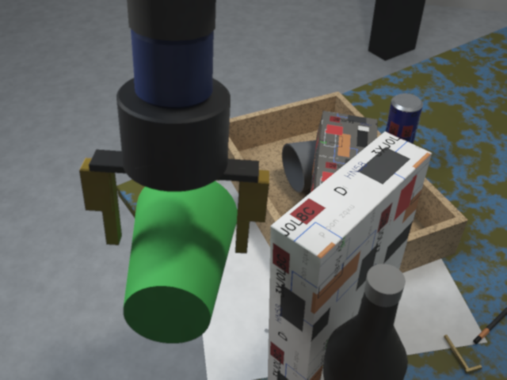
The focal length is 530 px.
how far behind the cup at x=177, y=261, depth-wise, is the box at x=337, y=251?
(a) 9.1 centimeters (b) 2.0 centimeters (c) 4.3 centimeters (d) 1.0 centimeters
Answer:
a
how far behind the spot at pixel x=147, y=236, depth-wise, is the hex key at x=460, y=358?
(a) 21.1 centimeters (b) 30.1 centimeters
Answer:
b
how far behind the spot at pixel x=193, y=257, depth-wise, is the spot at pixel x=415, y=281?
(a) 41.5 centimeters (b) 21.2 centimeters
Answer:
a
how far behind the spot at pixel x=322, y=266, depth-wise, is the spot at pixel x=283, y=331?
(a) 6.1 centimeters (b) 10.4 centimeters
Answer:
b
